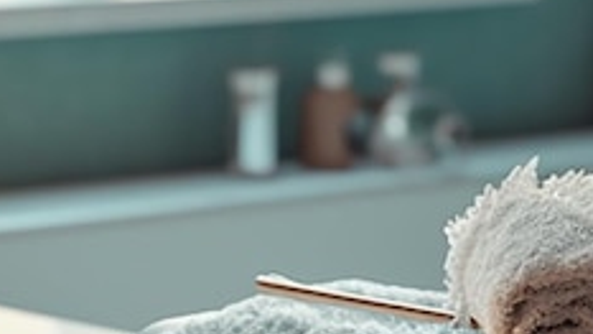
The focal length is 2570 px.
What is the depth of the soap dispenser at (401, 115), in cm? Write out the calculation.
Edges: (409, 50), (402, 166)
Actual size: about 12.5 cm
Apparent size = sqrt((409 - 402)^2 + (166 - 50)^2) = 116 px
Depth = focal length * actual size / apparent size = 2570 * 12.5 / 116 = 276.9 cm
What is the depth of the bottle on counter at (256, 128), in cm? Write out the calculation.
Edges: (253, 67), (253, 175)
Actual size: about 11.4 cm
Apparent size = 175 - 67 = 108 px
Depth = focal length * actual size / apparent size = 2570 * 11.4 / 108 = 271.3 cm
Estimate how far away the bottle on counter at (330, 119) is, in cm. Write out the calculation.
Edges: (334, 56), (328, 168)
Actual size: about 12.2 cm
Apparent size = sqrt((334 - 328)^2 + (168 - 56)^2) = 112 px
Depth = focal length * actual size / apparent size = 2570 * 12.2 / 112 = 279.9 cm
